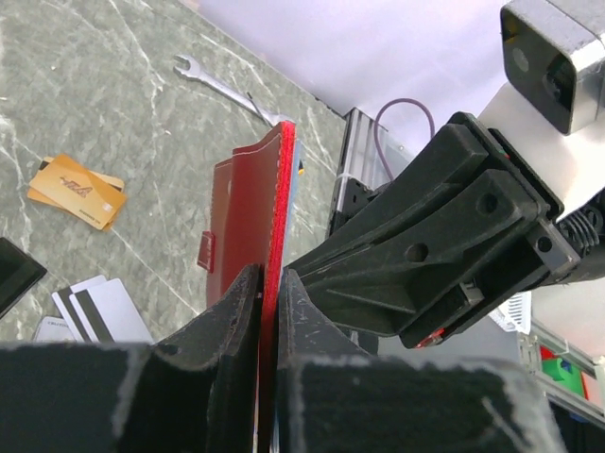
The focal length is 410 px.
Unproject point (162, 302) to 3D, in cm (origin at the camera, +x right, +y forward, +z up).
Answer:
(-15.9, 45.6, -8.6)

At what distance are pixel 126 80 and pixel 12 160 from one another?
19.3 centimetres

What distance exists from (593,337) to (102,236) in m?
2.247

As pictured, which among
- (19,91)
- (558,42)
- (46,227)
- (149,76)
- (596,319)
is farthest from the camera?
(596,319)

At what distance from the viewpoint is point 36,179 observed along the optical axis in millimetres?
421

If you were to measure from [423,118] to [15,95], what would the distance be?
0.692 metres

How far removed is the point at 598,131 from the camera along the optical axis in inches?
5.87

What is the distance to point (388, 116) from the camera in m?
0.847

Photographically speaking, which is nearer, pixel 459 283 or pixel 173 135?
pixel 459 283

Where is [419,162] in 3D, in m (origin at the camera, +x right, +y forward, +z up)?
(0.051, 0.179, 0.028)

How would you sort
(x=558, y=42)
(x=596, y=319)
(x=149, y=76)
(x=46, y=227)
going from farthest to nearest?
(x=596, y=319) > (x=149, y=76) > (x=46, y=227) > (x=558, y=42)

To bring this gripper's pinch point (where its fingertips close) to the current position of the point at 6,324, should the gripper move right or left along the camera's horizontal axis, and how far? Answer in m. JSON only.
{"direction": "left", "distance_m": 0.263}

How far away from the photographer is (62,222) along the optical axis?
42.7cm

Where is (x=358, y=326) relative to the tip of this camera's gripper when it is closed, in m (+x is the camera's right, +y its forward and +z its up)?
(0.039, 0.058, -0.032)

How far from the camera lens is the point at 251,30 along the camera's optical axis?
74.3 cm

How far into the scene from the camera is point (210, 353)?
0.072 meters

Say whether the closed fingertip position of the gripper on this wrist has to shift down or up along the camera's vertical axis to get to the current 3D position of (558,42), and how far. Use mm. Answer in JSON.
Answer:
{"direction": "up", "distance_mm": 76}

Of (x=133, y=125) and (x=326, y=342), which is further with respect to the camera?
(x=133, y=125)

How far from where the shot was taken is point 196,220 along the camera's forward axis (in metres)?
0.524

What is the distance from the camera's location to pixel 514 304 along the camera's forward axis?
2.770 feet

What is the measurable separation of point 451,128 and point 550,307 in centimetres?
194.7

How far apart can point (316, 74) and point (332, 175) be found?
0.220m

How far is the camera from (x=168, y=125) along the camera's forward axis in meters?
0.558

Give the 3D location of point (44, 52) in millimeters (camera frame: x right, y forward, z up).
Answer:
(-320, 493, 217)

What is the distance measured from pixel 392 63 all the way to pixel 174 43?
38.3 cm

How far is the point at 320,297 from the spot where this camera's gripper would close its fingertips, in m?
0.048

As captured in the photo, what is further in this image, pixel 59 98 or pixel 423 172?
pixel 59 98
